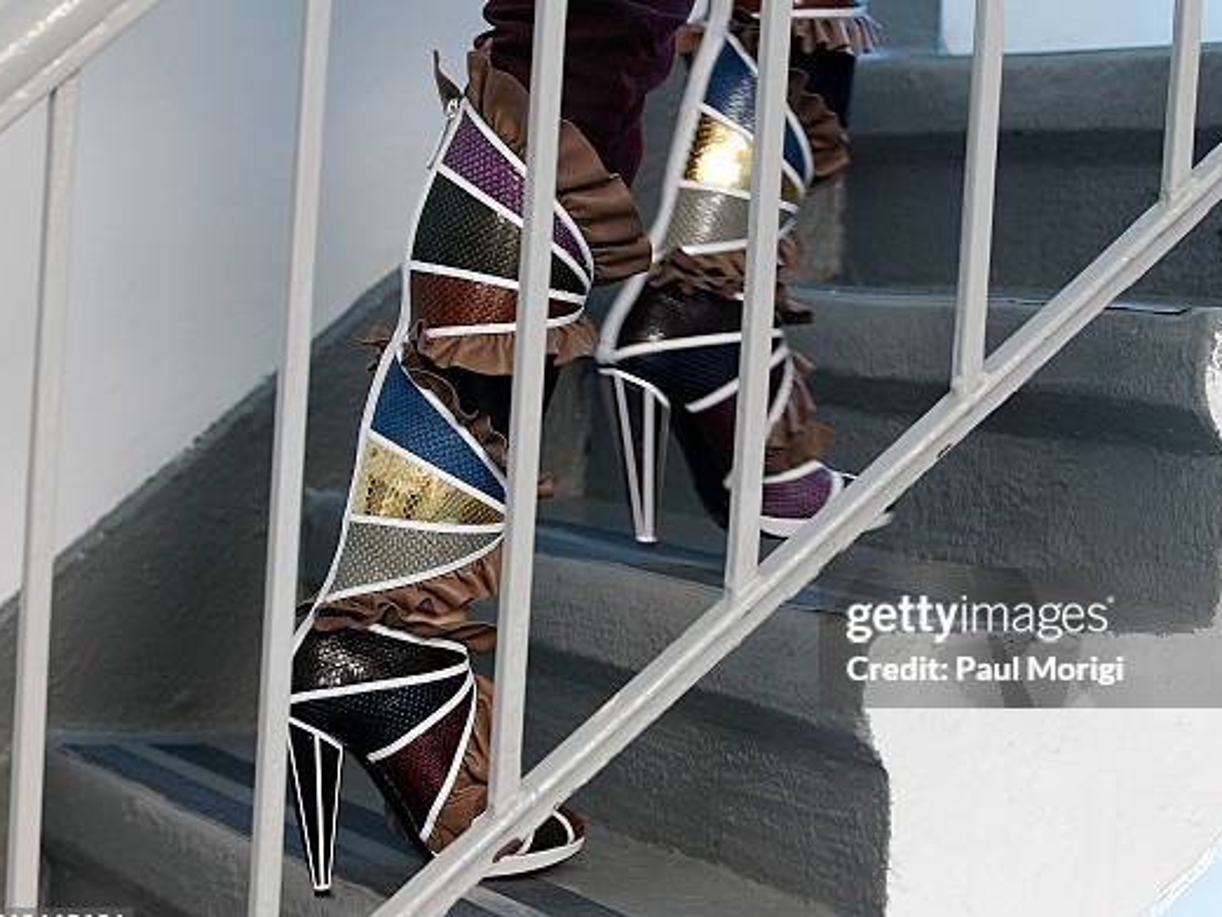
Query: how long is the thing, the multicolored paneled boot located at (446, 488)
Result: approx. 45 centimeters
